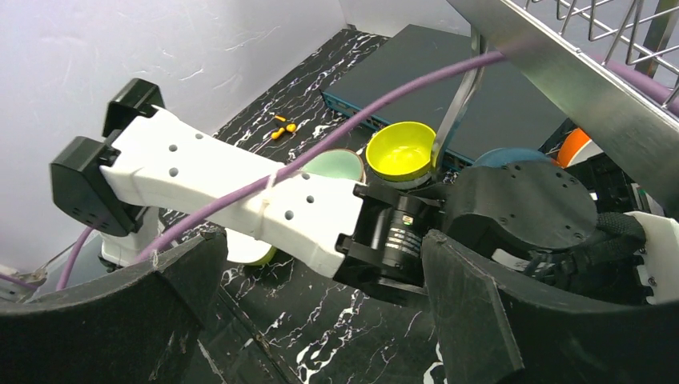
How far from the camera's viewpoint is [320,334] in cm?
47.9

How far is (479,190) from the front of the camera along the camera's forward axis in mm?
188

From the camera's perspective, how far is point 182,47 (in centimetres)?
73.6

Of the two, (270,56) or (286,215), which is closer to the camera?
(286,215)

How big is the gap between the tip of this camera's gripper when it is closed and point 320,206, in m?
0.098

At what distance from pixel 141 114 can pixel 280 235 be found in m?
0.139

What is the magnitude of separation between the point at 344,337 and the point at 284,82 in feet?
2.253

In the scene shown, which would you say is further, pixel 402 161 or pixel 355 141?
pixel 355 141

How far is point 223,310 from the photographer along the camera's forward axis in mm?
551

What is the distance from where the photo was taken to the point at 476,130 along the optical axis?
0.567 meters

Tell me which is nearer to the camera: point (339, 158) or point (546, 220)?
point (546, 220)

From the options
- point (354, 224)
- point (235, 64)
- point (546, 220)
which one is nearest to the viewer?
point (546, 220)

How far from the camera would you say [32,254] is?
0.707 metres

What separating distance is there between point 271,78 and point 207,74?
0.581 feet

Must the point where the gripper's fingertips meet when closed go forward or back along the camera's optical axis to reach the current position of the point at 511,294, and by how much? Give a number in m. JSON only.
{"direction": "back", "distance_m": 0.072}

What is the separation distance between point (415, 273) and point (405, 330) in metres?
0.248

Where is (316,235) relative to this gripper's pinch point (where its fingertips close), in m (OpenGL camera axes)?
(-0.008, -0.010, -0.089)

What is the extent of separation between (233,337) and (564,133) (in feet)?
1.990

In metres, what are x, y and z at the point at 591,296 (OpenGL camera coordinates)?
(0.174, -0.070, -0.237)

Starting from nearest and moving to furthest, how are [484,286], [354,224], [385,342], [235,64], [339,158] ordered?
[484,286]
[354,224]
[385,342]
[339,158]
[235,64]

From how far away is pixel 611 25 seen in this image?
57.3 centimetres

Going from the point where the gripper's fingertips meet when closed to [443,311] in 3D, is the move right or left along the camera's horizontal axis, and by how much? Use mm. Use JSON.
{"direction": "right", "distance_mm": 43}

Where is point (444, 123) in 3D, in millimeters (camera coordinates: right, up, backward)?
(123, 85, -406)

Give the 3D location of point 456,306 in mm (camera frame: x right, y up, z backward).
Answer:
(36, -34, -106)

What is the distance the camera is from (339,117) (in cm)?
76.0

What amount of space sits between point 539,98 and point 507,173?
46.6 cm

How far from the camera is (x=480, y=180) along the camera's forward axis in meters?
0.192
